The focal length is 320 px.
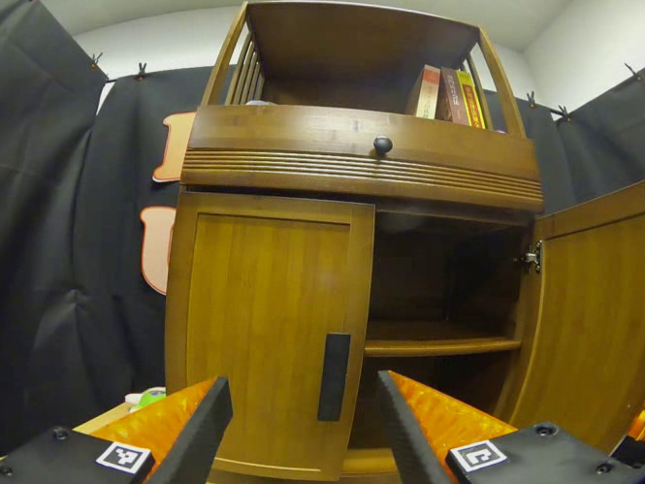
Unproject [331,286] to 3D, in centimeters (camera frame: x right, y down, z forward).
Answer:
(0.3, 1.8, 10.7)

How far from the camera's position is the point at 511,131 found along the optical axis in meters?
0.12

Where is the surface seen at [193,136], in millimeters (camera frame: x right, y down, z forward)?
(-50, -47, 107)

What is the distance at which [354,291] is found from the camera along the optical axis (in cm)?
10.8

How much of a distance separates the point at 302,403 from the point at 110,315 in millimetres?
208

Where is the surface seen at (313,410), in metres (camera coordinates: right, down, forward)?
(-0.002, 0.074, 0.103)

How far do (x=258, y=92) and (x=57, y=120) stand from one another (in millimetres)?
172

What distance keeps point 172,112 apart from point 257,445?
286 mm

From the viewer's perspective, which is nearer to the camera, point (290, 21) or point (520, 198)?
point (520, 198)

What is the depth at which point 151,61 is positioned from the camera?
0.25m

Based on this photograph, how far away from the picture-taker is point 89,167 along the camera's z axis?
209 mm

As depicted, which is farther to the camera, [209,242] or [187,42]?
[187,42]

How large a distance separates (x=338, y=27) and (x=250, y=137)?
13.0 centimetres

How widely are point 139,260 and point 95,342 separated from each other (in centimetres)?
9.7

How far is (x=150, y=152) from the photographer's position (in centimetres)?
22.9

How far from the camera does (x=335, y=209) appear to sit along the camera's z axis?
108 millimetres

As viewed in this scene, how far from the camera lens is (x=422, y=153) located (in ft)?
0.36

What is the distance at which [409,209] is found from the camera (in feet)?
0.37

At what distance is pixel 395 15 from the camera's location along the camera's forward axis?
0.450 ft

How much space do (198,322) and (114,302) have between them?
178mm

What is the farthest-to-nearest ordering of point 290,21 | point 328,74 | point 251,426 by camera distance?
point 328,74 → point 290,21 → point 251,426

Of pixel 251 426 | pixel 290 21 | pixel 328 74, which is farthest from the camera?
pixel 328 74
